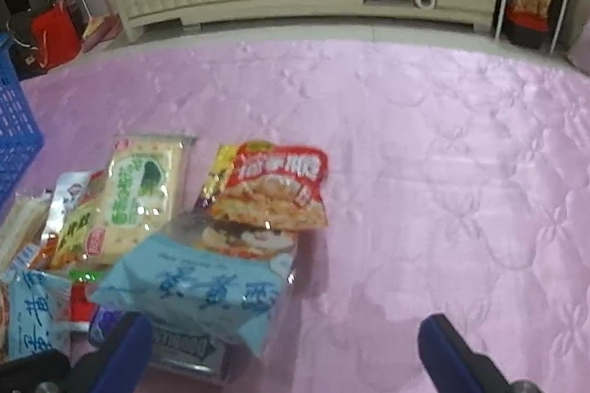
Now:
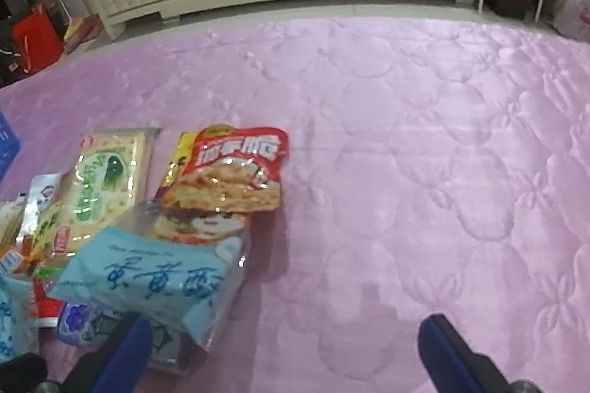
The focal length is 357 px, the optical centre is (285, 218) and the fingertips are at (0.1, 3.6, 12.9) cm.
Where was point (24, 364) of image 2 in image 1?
[41, 364]
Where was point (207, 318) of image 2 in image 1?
[265, 332]
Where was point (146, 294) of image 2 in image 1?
[201, 305]
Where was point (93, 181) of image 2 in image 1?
[129, 184]
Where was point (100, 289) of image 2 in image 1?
[149, 297]
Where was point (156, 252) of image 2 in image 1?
[209, 263]
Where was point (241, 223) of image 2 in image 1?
[290, 240]
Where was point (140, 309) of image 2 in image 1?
[188, 319]
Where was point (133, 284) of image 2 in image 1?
[188, 294]
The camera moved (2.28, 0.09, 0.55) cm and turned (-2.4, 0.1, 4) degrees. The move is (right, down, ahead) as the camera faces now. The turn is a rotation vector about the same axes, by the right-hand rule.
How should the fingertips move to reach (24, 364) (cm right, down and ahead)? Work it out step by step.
Same point in image 1: (41, 364)
Lens distortion: too large to triangulate
Estimated depth ~ 12.7 cm
Right of the camera ~ -12.6 cm
Down from the camera ~ 7.1 cm
Offset = (right, down, depth) - fingertips = (-12.6, 7.1, 12.7) - (0.1, 3.6, 12.9) = (-12.7, 3.5, -0.2) cm
Between the fingers? no
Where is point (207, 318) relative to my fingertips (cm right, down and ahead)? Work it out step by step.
Same point in image 1: (265, 332)
Lens distortion: small
Corrected for the turn = (265, 332) rotated by (2.4, -0.1, -4) degrees = (272, 317)
Shift in x = 272 - 207 = 65 px
Pixels from centre = 272 - 285 = -13 px
Depth = (focal length * move right - pixels from centre * move ahead) / shift = (357 * 2.28 - (-13) * 0.55) / 65 = (813.96 - (-7.15)) / 65 = 821.11 / 65 = 12.6 cm
Right of the camera ~ -2.8 cm
Down from the camera ~ 3.7 cm
Offset = (right, down, depth) - fingertips = (-2.8, 3.7, 12.6) - (0.1, 3.6, 12.9) = (-2.9, 0.1, -0.3) cm
Between the fingers? maybe
